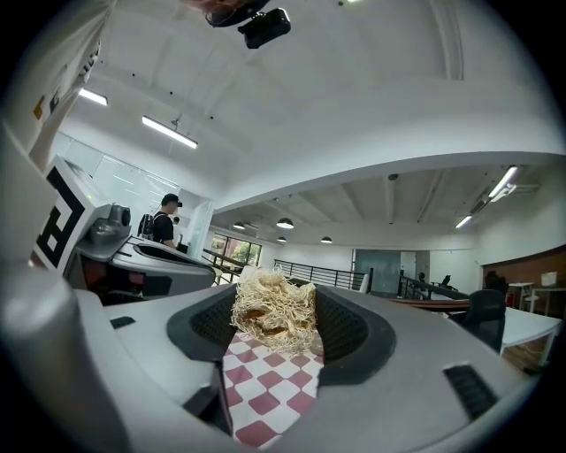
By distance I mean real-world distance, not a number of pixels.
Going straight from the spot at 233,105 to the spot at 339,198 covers 429 centimetres.
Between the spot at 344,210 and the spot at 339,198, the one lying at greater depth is the spot at 344,210.
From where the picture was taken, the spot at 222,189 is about 373 centimetres away.
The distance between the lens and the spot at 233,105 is 212 centimetres.
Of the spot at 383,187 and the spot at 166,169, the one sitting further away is the spot at 383,187.
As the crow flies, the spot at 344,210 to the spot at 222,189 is 476 centimetres.
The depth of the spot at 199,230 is 349 centimetres.
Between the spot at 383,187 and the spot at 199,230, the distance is 566 centimetres.
